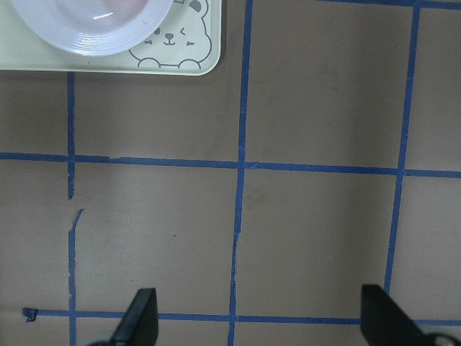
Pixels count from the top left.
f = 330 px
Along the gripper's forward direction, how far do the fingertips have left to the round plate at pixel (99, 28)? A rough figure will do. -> About 0.32 metres.
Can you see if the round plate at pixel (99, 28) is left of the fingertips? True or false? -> True.
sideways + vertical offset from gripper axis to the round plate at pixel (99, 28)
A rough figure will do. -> Left by 0.19 metres and up by 0.23 metres.
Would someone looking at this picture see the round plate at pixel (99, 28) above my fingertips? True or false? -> True.
